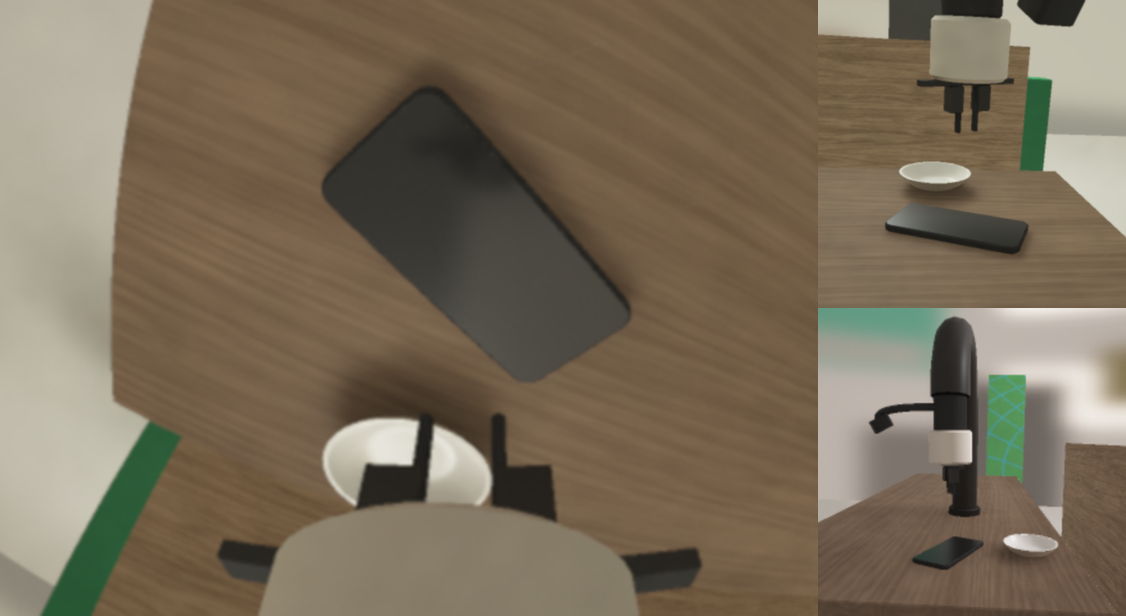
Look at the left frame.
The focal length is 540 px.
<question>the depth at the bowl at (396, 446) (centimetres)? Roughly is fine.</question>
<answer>33</answer>
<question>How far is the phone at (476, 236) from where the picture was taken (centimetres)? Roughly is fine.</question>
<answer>24</answer>
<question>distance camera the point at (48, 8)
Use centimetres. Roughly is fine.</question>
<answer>98</answer>
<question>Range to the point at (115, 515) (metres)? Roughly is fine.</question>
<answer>1.27</answer>
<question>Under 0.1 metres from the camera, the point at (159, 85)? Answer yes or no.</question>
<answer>No</answer>
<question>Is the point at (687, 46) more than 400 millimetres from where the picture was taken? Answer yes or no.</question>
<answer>No</answer>
